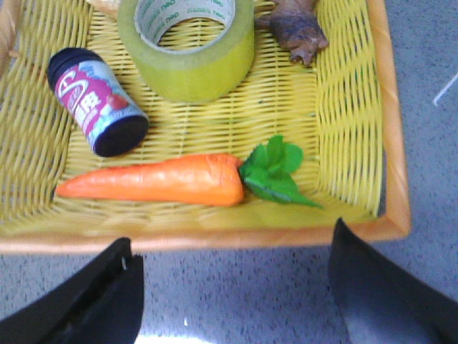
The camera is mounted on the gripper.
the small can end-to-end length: 9.2 centimeters.
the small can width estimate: 4.3 centimeters.
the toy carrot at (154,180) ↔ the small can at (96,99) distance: 7.4 centimeters.
